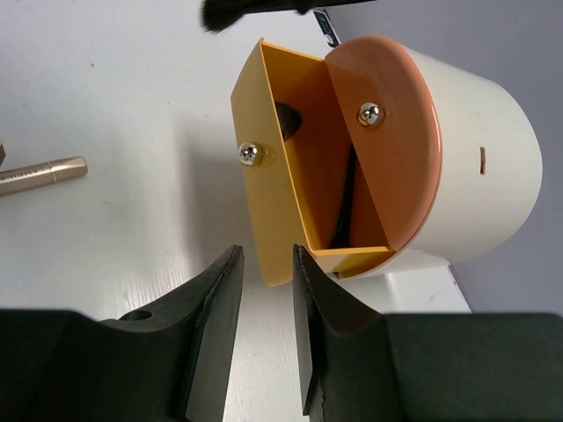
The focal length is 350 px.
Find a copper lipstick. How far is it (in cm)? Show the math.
Position in the image: (40, 174)
Endpoints: (40, 164), (44, 185)
Apparent span = sqrt((44 - 40)**2 + (185 - 164)**2) = 21 px
Physical span ~ 2.2 cm
Depth = focal length * physical span / apparent span = 350 * 2.2 / 21 = 36.7 cm
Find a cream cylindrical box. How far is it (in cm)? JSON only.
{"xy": [475, 158], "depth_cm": 27.4}
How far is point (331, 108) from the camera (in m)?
0.397
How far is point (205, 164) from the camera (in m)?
0.448
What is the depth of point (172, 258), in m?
0.375
